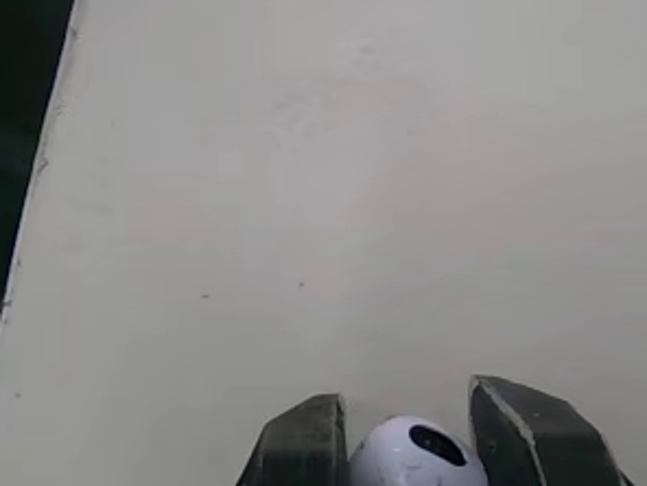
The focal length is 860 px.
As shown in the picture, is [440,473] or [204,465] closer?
[440,473]

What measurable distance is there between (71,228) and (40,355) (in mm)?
17

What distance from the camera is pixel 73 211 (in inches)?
4.53

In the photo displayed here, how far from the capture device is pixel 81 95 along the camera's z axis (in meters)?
0.118

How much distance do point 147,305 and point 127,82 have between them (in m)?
0.031

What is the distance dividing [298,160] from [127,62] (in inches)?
1.07

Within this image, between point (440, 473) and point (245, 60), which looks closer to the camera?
point (440, 473)

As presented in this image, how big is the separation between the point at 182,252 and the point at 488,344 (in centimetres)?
4.2

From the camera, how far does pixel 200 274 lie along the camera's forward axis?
0.112m

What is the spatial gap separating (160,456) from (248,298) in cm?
2.3

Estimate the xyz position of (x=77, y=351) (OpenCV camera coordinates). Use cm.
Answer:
(-3.2, 1.4, 11.1)

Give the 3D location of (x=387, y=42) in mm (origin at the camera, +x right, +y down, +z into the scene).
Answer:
(9, -27, 117)

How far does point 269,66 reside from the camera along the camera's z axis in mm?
117

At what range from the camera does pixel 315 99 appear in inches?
4.57

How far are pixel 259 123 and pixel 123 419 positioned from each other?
4.3 cm

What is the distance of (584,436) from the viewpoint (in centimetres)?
7.7

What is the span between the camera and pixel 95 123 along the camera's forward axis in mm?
117

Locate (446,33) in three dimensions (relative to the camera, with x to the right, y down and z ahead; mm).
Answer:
(17, -28, 117)

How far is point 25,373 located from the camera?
0.366 ft

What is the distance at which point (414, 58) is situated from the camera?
116 millimetres
